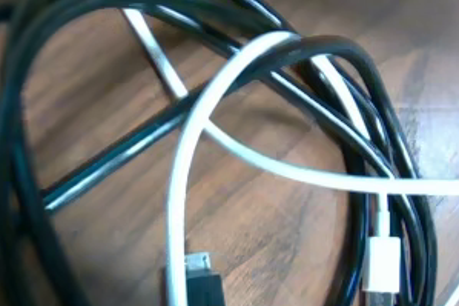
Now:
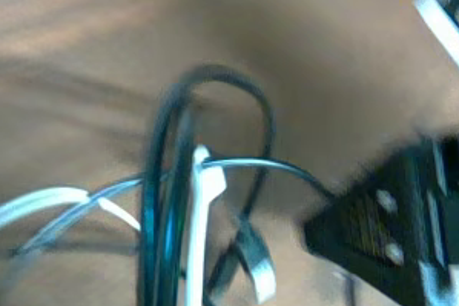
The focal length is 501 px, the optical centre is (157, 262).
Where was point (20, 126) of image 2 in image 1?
out of view
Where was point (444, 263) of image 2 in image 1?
moved
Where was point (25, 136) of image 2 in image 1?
out of view
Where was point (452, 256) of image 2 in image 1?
moved
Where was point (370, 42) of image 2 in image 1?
out of view
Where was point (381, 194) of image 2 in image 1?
moved
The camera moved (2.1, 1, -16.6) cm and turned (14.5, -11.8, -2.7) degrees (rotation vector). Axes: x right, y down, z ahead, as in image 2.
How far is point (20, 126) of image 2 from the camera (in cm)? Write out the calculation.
In image 1: out of view, so can't triangulate
Depth ≈ 28.1 cm
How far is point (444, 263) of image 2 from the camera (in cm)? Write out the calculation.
In image 1: it moved, so can't triangulate
Depth ≈ 17.1 cm
